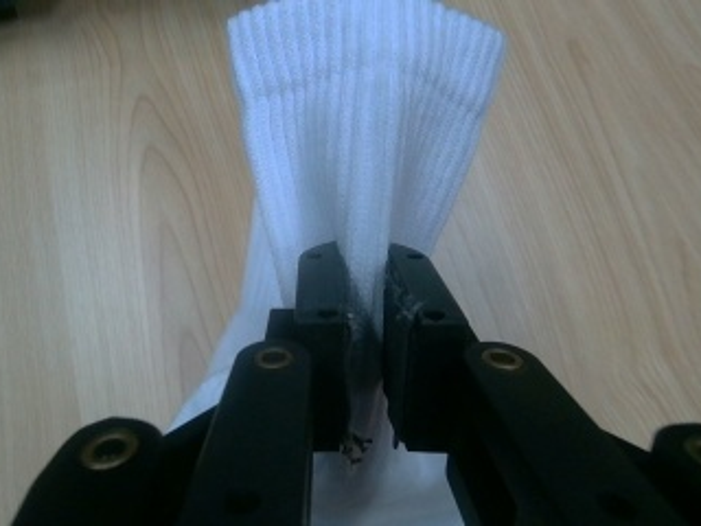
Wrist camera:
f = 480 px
How far is point (585, 66) from me, looking through this camera in cm?
25.8
Which lies at a shorter distance from the camera: the sock seen at (364, 141) or point (143, 33)? Answer 'n/a' if you can't see it.
sock seen at (364, 141)
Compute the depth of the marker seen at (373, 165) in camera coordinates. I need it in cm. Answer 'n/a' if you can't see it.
n/a
Distance of point (441, 84) relative to point (121, 371) in cm?
15.8
